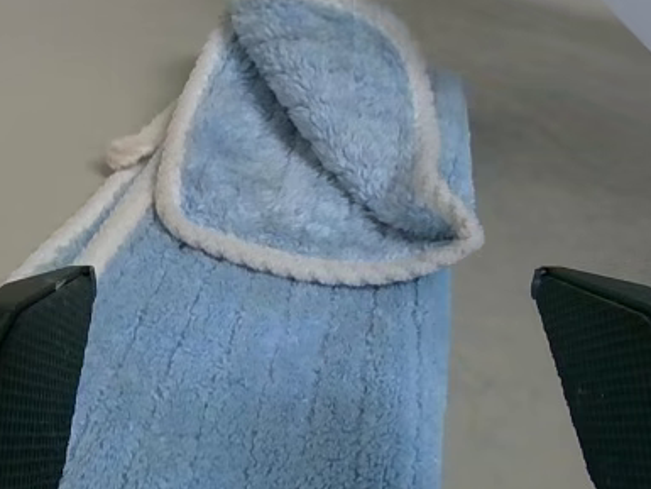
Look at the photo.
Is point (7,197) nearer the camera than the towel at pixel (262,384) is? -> No.
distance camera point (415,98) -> 25.3 cm.
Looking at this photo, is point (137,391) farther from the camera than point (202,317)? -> No.
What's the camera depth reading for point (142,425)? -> 15.2 cm.
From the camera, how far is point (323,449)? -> 15.9 cm.
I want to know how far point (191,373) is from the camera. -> 16.7 cm.
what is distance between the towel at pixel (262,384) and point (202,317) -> 2.7 cm.
